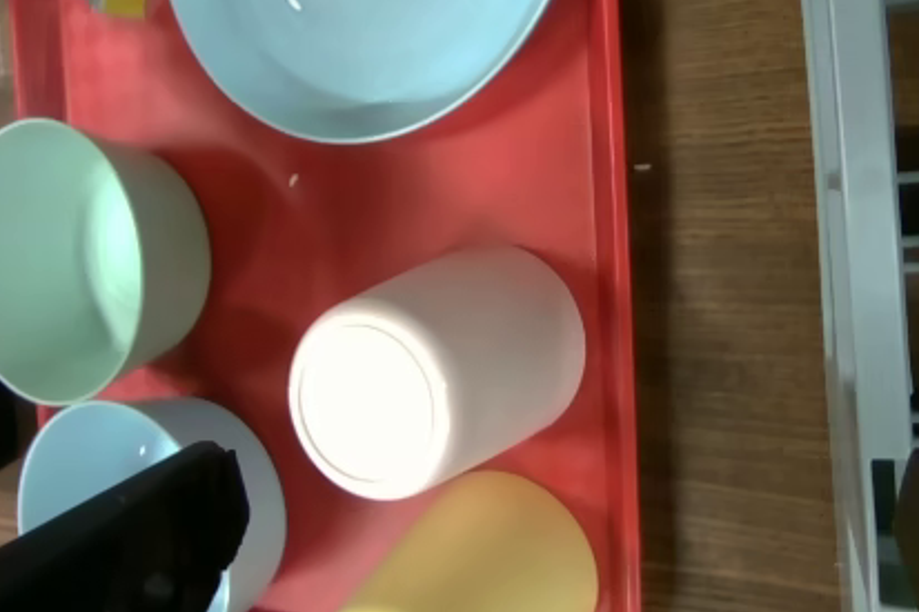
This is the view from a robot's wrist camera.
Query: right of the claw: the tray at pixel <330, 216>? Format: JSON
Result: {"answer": false}
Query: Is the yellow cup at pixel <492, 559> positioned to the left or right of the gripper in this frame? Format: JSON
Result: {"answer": "left"}
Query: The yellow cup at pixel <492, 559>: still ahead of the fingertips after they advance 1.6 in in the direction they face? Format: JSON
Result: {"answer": true}
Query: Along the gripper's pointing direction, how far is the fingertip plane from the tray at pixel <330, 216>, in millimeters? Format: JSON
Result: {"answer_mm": 201}
